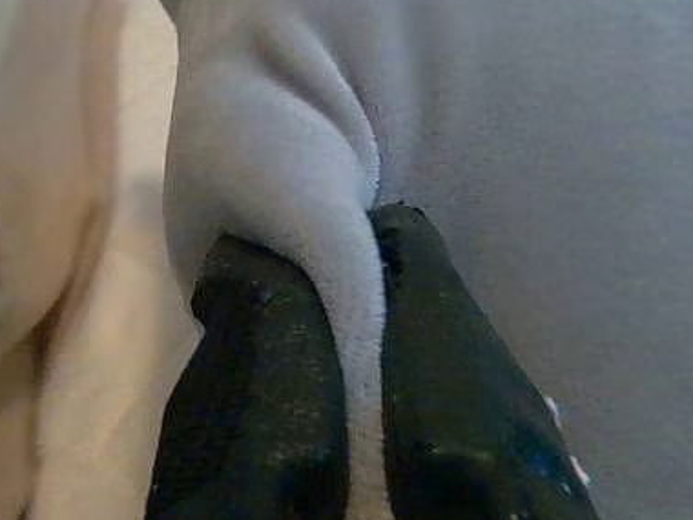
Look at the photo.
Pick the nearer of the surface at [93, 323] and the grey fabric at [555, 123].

The grey fabric at [555, 123] is the nearer one.

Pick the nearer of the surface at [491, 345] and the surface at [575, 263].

The surface at [491, 345] is the nearer one.

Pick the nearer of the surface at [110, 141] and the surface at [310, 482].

The surface at [310, 482] is the nearer one.

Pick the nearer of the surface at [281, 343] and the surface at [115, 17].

The surface at [281, 343] is the nearer one.

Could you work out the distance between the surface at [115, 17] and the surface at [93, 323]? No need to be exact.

Somewhere around 0.31 metres.

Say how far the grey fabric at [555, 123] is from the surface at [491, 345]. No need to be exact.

~0.05 metres

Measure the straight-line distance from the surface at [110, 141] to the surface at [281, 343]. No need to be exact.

Around 0.43 metres, point to point.

